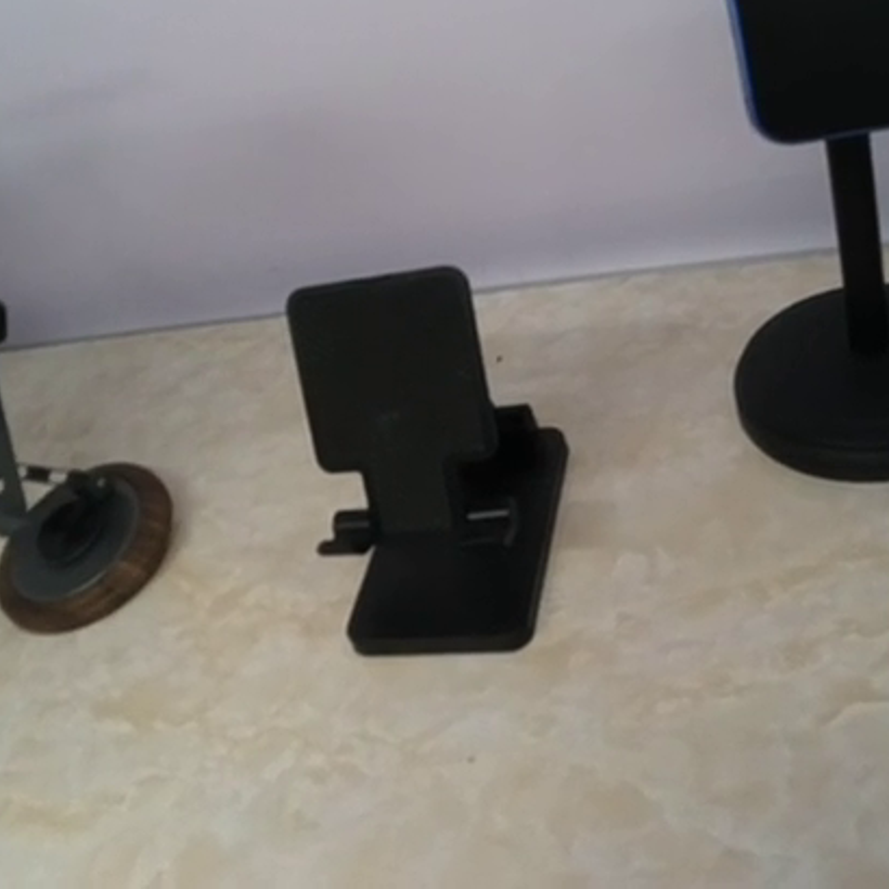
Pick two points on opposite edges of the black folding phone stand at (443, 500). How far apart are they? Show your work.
True size ≈ 13.3 cm
Opposite edges: (413, 274), (463, 650)
Size in the image = sqrt((463 - 413)^2 + (650 - 274)^2) = 379 px
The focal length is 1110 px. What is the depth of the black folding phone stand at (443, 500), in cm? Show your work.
Depth = focal length * true size / size in the image = 1110 * 13.3 / 379 = 39.0 cm
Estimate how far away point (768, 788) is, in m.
0.308
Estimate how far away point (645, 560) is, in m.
0.399
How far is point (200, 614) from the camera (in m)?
0.442
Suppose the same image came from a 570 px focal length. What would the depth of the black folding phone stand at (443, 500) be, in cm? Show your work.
Depth = focal length * true size / size in the image = 570 * 13.3 / 379 = 20.0 cm
